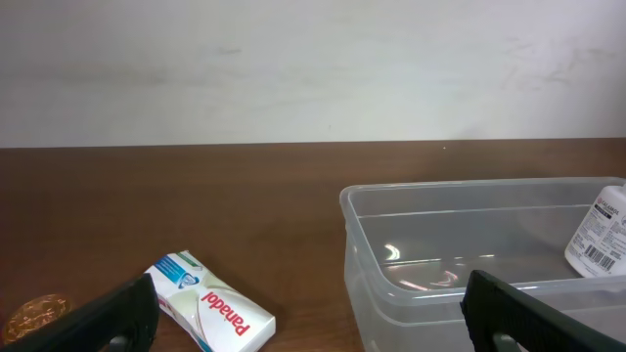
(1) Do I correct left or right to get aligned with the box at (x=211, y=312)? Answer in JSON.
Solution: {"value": "left"}
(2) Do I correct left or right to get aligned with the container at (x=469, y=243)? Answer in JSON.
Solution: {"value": "right"}
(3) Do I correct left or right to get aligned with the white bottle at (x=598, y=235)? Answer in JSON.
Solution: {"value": "right"}
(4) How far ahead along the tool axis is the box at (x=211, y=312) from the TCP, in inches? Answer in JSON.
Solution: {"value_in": 4.0}
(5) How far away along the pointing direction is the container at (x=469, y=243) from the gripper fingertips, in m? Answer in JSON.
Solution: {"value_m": 0.206}
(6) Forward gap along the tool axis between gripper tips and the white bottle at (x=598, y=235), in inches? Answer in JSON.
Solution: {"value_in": 7.5}
